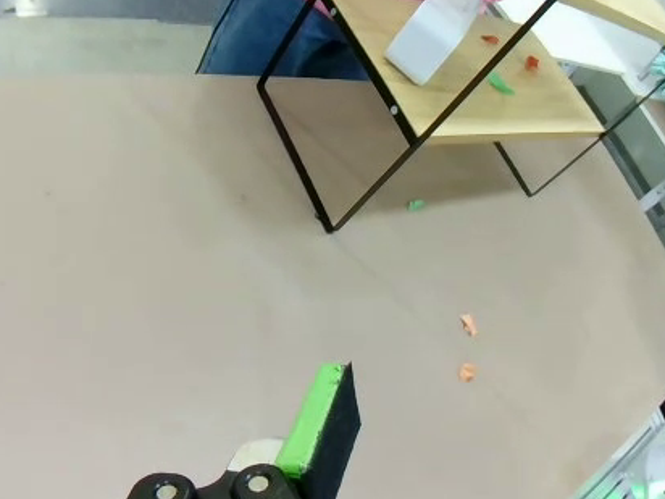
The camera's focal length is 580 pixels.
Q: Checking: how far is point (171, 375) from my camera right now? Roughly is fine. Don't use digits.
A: fifty centimetres
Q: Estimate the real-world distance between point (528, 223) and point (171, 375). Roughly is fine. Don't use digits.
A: sixty-five centimetres
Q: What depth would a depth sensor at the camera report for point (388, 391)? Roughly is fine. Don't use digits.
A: sixty-two centimetres
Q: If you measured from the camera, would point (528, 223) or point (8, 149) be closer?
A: point (8, 149)
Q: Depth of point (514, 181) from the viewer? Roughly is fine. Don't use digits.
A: ninety-seven centimetres
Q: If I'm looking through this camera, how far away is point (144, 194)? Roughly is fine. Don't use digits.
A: fifty-eight centimetres
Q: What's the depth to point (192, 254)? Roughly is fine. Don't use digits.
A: fifty-eight centimetres
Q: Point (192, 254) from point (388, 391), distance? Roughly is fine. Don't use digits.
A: twenty-five centimetres
